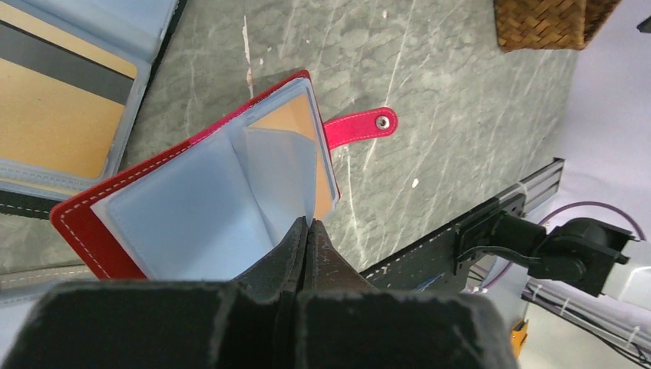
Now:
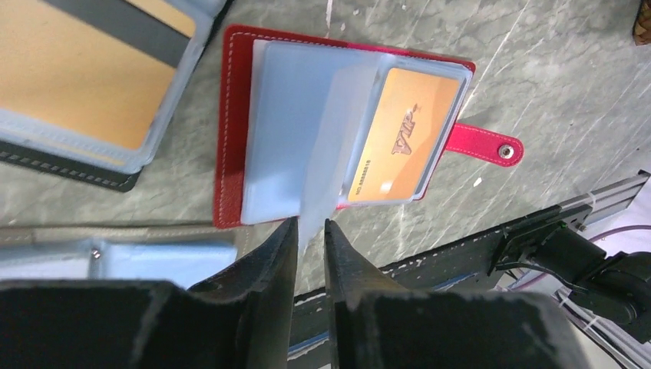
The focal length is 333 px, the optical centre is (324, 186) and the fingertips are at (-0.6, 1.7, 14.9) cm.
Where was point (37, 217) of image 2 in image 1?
[2, 264]
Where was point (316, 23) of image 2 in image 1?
[238, 61]
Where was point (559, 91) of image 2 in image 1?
[458, 95]
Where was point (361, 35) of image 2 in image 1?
[277, 67]
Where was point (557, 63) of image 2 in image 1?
[448, 73]
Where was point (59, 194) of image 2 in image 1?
[24, 237]
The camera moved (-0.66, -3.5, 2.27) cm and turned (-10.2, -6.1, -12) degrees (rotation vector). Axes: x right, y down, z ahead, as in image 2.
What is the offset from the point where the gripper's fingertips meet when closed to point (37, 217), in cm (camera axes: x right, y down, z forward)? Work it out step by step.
Match in image 1: (2, 264)
Lens distortion: small
Corrected for the turn = (2, 264) rotated by (10.2, 6.1, 12) degrees = (64, 142)
Disparity in y = 142 - 217 = -75 px
Pixels from centre = 142 - 186 = -44 px
Depth = (focal length * move down - pixels from centre * move ahead) / disparity = (333 * (-3.5) - (-44) * 2.27) / (-75) = (-1165.5 - (-99.88)) / (-75) = -1065.62 / (-75) = 14.2 cm
Right of the camera ≈ -12.4 cm
Down from the camera ≈ 1.4 cm
From the fingertips = (right, down, depth) - fingertips = (-12.4, 1.4, 14.2) - (-0.6, 1.7, 14.9) = (-11.8, -0.3, -0.7) cm
Between the fingers? no
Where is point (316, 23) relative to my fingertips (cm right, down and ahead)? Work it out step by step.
Match in image 1: (238, 61)
Lens distortion: small
Corrected for the turn = (238, 61) rotated by (10.2, 6.1, 12) degrees = (305, -22)
Disparity in y = -22 - 23 = -45 px
Pixels from centre = -22 - 186 = -208 px
Depth = (focal length * move down - pixels from centre * move ahead) / disparity = (333 * (-3.5) - (-208) * 2.27) / (-45) = (-1165.5 - (-472.16)) / (-45) = -693.34 / (-45) = 15.4 cm
Right of the camera = (x - centre x) * depth / focal length = (316 - 324) * 15.4 / 333 = -0.4 cm
Down from the camera = (y - centre y) * depth / focal length = (23 - 186) * 15.4 / 333 = -7.5 cm
From the fingertips = (right, down, depth) - fingertips = (-0.4, -7.5, 15.4) - (-0.6, 1.7, 14.9) = (0.2, -9.2, 0.5) cm
Between the fingers? no
